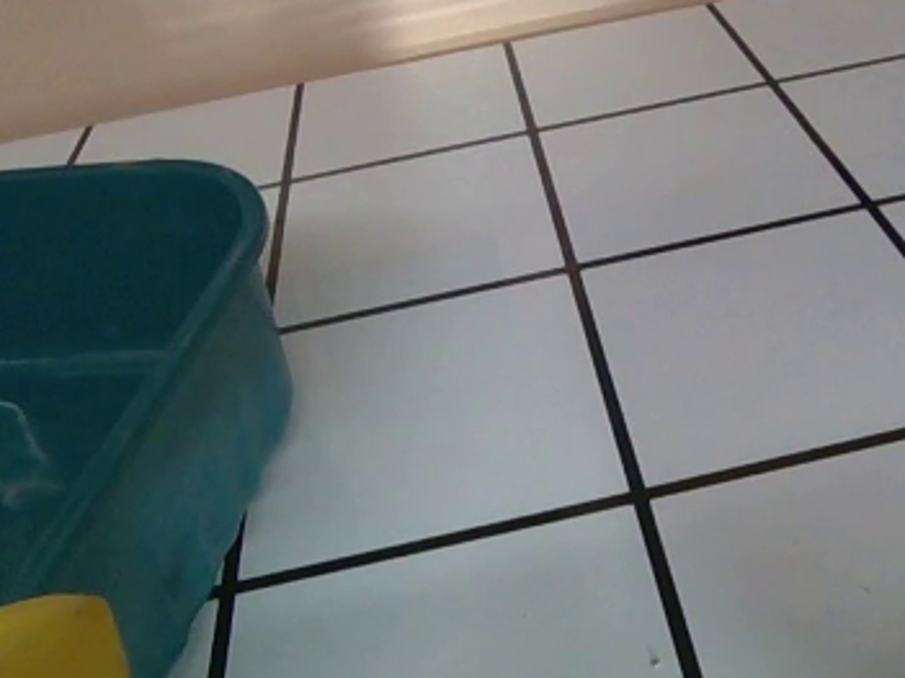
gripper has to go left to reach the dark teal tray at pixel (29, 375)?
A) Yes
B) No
A
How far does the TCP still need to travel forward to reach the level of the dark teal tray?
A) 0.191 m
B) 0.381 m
A
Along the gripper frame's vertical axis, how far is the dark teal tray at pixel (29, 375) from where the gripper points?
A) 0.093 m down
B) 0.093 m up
A
